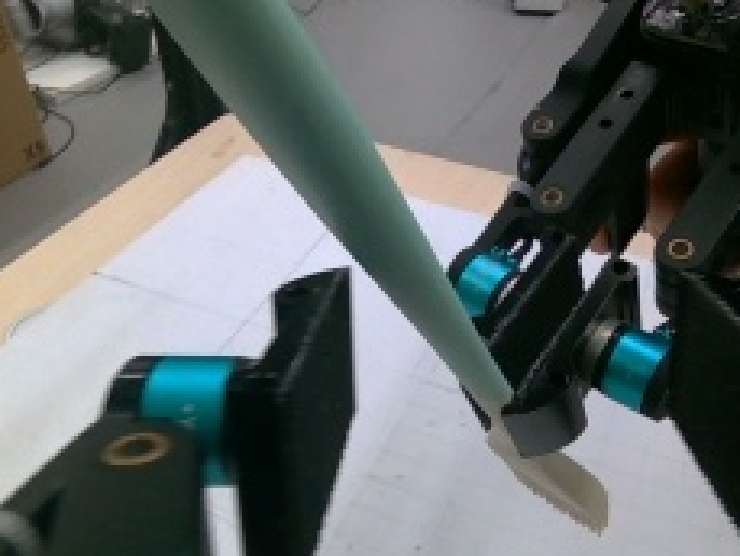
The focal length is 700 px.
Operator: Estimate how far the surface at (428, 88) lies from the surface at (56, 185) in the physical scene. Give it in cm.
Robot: 108.1 centimeters.
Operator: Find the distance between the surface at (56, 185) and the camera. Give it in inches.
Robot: 71.4 inches.
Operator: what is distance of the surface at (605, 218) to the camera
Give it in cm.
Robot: 16.4 centimeters.
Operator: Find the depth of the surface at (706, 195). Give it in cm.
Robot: 14.0 centimeters.
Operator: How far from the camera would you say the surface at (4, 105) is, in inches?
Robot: 68.0 inches.
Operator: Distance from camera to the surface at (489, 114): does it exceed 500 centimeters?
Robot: No.
